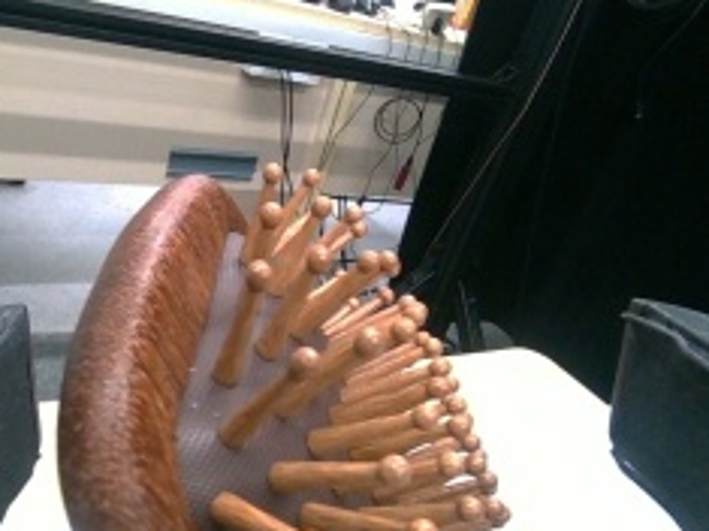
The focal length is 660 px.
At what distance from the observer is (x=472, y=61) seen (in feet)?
4.268

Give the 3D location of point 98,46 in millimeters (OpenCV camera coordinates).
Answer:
(-471, -402, 1158)

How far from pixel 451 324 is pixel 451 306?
0.048m

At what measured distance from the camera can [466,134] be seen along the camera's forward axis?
137.0 cm

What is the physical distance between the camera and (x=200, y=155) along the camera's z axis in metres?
1.403

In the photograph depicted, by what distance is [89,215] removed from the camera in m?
1.836

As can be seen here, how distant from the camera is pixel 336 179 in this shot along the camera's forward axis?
1632mm

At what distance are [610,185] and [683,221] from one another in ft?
0.542

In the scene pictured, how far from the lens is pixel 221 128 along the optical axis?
1391 mm

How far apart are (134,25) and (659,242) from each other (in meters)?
1.044

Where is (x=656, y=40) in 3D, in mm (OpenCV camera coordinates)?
(556, -421, 1338)

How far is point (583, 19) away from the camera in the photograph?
1.286 m

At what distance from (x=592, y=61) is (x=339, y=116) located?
1.719 ft

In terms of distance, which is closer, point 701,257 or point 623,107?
point 701,257

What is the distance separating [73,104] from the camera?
3.917 ft

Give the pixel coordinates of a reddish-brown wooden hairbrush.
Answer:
(146, 429)

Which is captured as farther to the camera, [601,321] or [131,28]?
[601,321]
